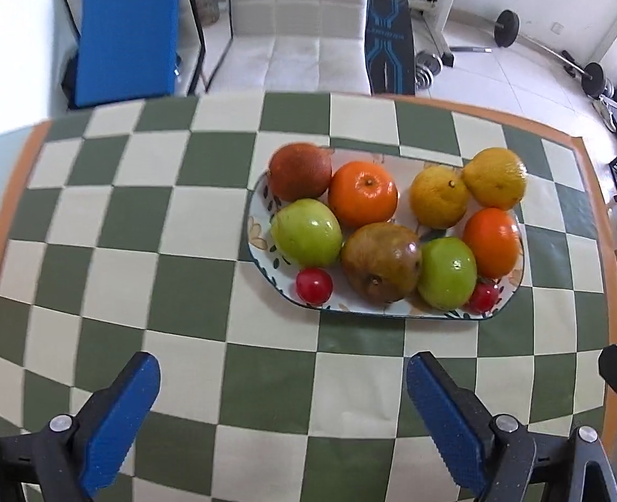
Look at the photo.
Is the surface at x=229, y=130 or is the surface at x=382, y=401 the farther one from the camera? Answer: The surface at x=229, y=130.
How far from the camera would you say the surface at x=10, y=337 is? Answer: Roughly 25.1cm.
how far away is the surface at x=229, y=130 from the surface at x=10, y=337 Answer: Roughly 36.1cm.
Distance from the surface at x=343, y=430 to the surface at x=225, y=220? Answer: Roughly 22.3cm.
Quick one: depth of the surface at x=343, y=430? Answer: Roughly 25.2cm.
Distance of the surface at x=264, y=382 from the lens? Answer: Roughly 26.2cm.
